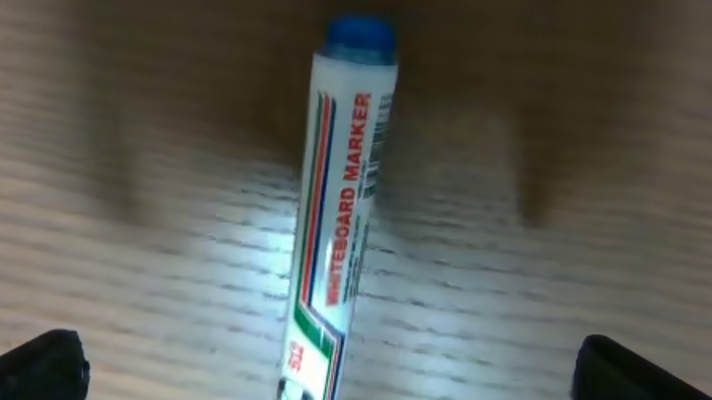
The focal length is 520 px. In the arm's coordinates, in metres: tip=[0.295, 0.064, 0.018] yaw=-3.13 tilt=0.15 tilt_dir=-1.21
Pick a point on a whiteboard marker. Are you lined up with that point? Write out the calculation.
Whiteboard marker: pixel (332, 258)
Going straight down, the gripper lands at: (323, 310)
Offset right in the picture ≈ 0.001 m
Offset up in the picture ≈ 0.012 m
Picture right, in the arm's axes = (cos(yaw), sin(yaw)) = (cos(-3.13), sin(-3.13)) = (-1.000, -0.012)
Picture up, in the arm's axes = (-sin(yaw), cos(yaw)) = (0.012, -1.000)
Move = offset right × picture right + offset up × picture up = 0.001 × (-1.000, -0.012) + 0.012 × (0.012, -1.000) = (-0.001, -0.012) m
New position = tip + move = (0.295, 0.064) + (-0.001, -0.012) = (0.294, 0.052) m
Length of the move = √((-0.001)² + (-0.012)²) = 0.012 m
Lined up (within 0.02 m)? 0.012 < 0.02, so yes
